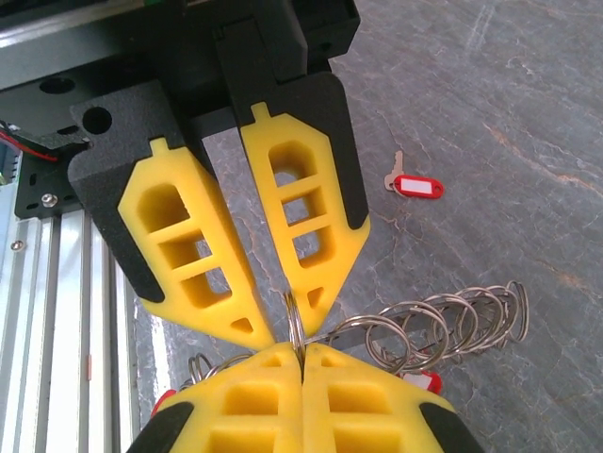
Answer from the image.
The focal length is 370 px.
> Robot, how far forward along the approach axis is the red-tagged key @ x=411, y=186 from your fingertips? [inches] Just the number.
10.5
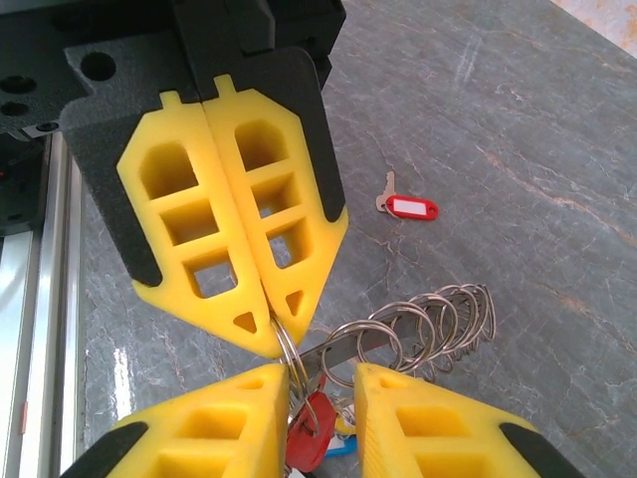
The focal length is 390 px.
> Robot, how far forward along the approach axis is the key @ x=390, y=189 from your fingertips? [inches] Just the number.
11.1
